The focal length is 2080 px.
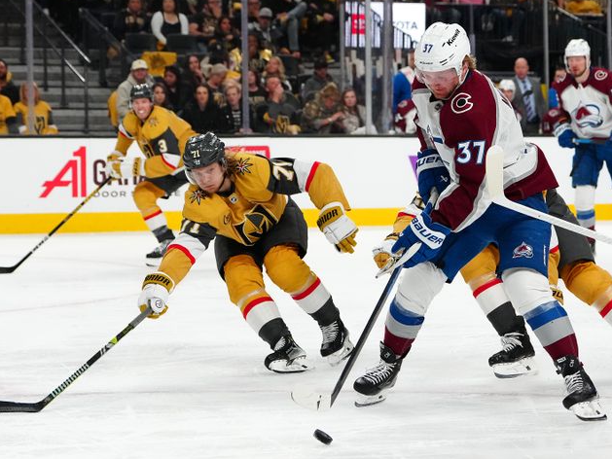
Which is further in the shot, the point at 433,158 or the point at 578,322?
the point at 578,322

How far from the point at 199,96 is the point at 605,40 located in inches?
160

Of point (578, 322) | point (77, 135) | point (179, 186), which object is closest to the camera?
point (578, 322)

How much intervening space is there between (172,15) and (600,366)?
10.6 metres

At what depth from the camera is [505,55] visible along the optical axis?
1802cm

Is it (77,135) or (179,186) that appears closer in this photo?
(179,186)

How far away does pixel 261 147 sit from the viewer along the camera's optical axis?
54.2 ft

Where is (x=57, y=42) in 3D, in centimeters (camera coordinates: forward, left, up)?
(1614, 192, 145)

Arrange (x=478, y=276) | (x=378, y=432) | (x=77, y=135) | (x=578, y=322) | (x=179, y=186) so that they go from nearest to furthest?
(x=378, y=432) < (x=478, y=276) < (x=578, y=322) < (x=179, y=186) < (x=77, y=135)

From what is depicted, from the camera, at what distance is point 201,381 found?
22.3 feet

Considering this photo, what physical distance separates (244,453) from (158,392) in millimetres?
1382

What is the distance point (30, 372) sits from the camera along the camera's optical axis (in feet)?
23.3

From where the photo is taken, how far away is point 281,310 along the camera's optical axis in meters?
9.47

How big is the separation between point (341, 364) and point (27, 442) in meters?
1.97

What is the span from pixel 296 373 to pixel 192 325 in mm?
1910

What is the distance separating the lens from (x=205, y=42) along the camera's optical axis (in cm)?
1695

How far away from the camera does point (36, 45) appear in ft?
52.3

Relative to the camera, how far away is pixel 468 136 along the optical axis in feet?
17.9

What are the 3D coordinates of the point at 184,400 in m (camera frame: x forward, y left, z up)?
(6.30, 0.37, -0.52)

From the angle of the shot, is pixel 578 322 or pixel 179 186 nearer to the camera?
pixel 578 322

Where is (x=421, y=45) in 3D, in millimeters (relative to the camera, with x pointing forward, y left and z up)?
(5634, -313, 499)

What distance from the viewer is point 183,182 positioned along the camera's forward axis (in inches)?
506

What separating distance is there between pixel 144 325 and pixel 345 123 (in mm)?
8243
